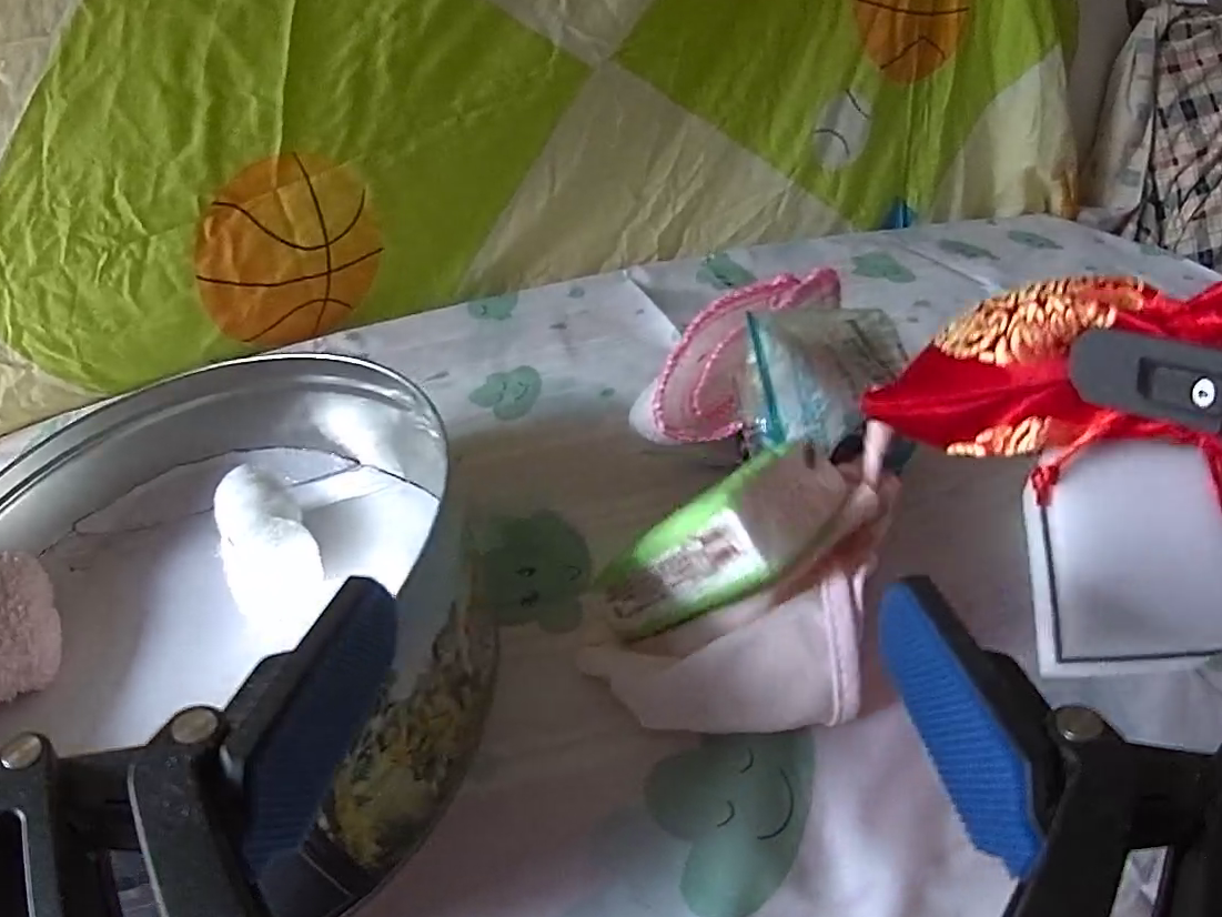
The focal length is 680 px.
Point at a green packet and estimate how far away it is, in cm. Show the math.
Location: (761, 525)
Opposite edges: (692, 500), (756, 593)
Size in pixels = √((756 − 692)² + (593 − 500)²) = 113 px
Actual size ≈ 2.8 cm
Depth = focal length × actual size ÷ size in pixels = 680 × 2.8 ÷ 113 = 16.8 cm
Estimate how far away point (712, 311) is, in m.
0.25
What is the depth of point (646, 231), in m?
0.53
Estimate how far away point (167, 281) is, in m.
0.40
